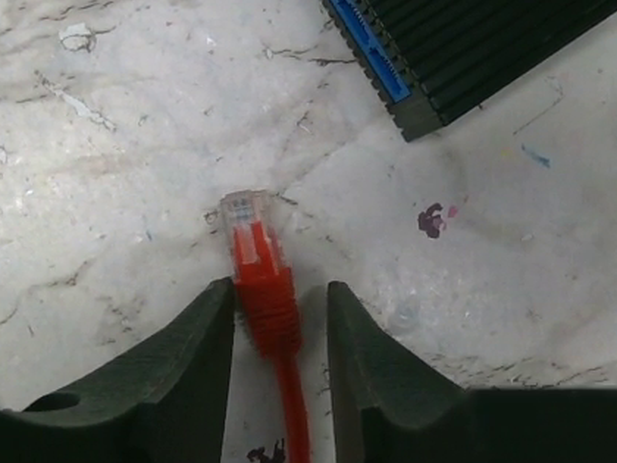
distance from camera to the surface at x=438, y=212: 162 millimetres.
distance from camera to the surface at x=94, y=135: 147 millimetres.
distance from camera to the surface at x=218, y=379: 113 millimetres.
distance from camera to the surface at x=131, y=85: 147 millimetres.
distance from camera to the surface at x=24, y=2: 142 millimetres.
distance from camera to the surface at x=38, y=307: 147 millimetres.
